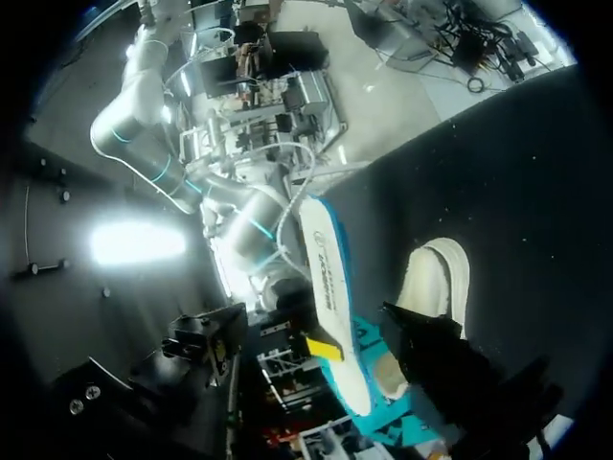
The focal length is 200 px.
1. Which sits closer to the camera, the surface at column 473, row 137 or the surface at column 270, row 129, in this frame?
[A] the surface at column 473, row 137
[B] the surface at column 270, row 129
A
2. Need the closer of the surface at column 322, row 105 and the surface at column 261, row 134 to the camera.
[A] the surface at column 261, row 134
[B] the surface at column 322, row 105
B
3. how far is the surface at column 270, row 129 from the surface at column 473, row 137 in real life
[A] 1.77 metres
[B] 7.89 metres
[C] 16.64 metres
[D] 3.74 metres
D
4. what's the real distance the surface at column 228, row 283 to the surface at column 322, row 105
[A] 5.43 metres
[B] 29.70 metres
[C] 16.86 metres
[D] 9.57 metres
A
